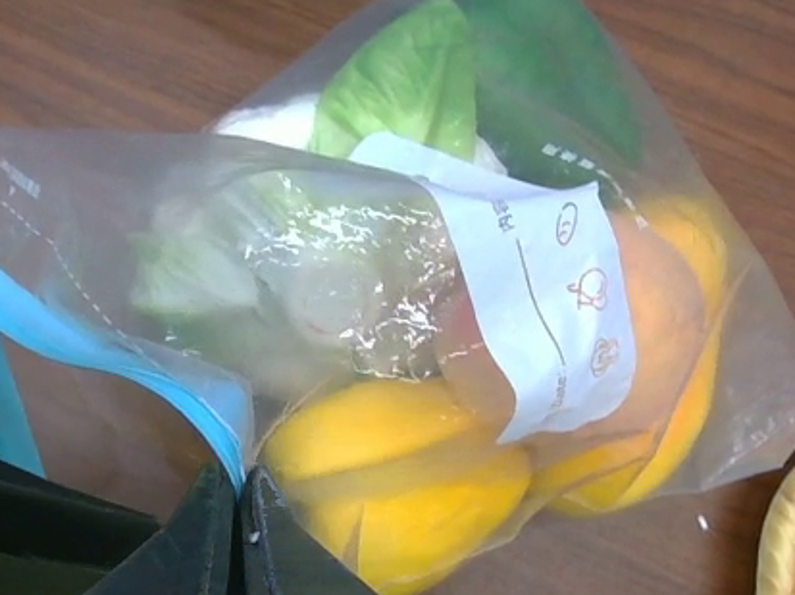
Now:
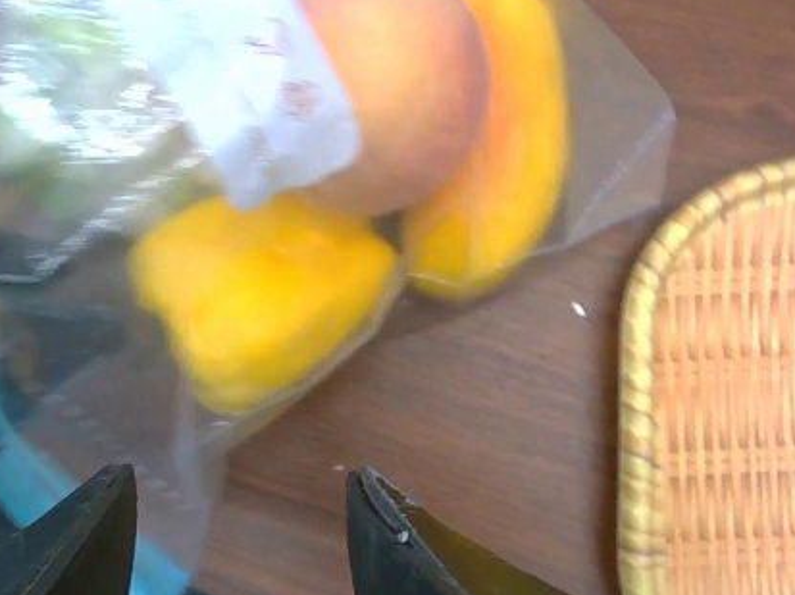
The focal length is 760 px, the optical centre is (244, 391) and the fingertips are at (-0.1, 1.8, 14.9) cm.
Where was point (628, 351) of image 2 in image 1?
[768, 582]
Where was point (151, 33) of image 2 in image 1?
[482, 259]
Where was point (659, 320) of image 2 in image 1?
out of view
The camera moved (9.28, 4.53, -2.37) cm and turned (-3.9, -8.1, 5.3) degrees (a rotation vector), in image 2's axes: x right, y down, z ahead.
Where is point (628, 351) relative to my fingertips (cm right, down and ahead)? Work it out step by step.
In image 1: (768, 582)
Lens distortion: small
Corrected for the turn = (768, 582) rotated by (3.9, 8.1, -5.3) degrees = (951, 488)
Disparity in x = 951 - 628 = 323 px
Pixels from centre = 951 - 244 = 707 px
Depth = (focal length * move right - pixels from centre * move ahead) / disparity = (760 * 9.28 - 707 * (-2.37)) / 323 = (7052.8 - (-1675.59)) / 323 = 8728.39 / 323 = 27.0 cm
Right of the camera: about 13.8 cm
Down from the camera: about -1.4 cm
From the fingertips = (right, down, depth) - fingertips = (13.8, -1.4, 27.0) - (-0.1, 1.8, 14.9) = (13.9, -3.2, 12.1) cm
Between the fingers? no
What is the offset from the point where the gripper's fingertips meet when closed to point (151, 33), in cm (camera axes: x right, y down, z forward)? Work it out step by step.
In image 1: (482, 259)
Lens distortion: small
Corrected for the turn = (482, 259) rotated by (3.9, 8.1, -5.3) degrees = (594, 168)
Disparity in x = 594 - 151 = 443 px
Pixels from centre = 594 - 244 = 350 px
Depth = (focal length * move right - pixels from centre * move ahead) / disparity = (760 * 9.28 - 350 * (-2.37)) / 443 = (7052.8 - (-829.5)) / 443 = 7882.3 / 443 = 17.8 cm
Right of the camera = (x - centre x) * depth / focal length = (151 - 244) * 17.8 / 760 = -2.2 cm
Down from the camera = (y - centre y) * depth / focal length = (33 - 391) * 17.8 / 760 = -8.4 cm
From the fingertips = (right, down, depth) - fingertips = (-2.2, -8.4, 17.8) - (-0.1, 1.8, 14.9) = (-2.1, -10.2, 2.9) cm
Between the fingers? no
